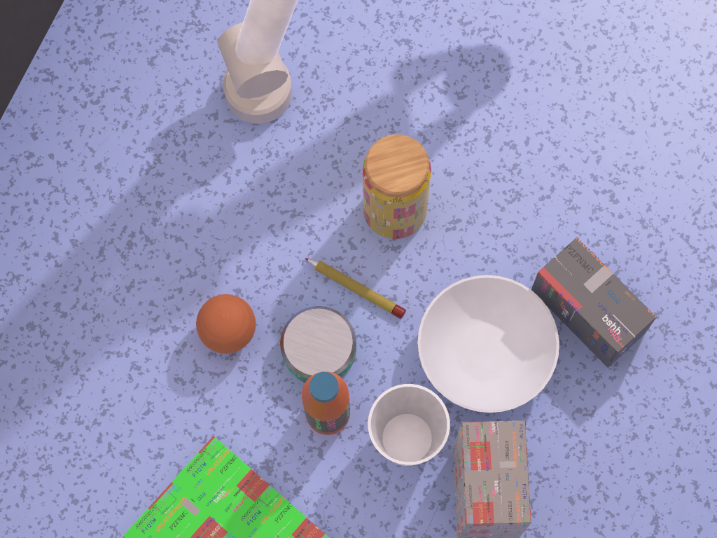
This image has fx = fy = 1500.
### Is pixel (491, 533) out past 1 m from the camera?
yes

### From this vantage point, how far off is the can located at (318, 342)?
1.7 m

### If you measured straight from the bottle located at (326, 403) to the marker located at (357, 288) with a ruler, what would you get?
0.2 m

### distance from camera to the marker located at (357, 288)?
1.7 m

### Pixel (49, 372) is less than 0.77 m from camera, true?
no

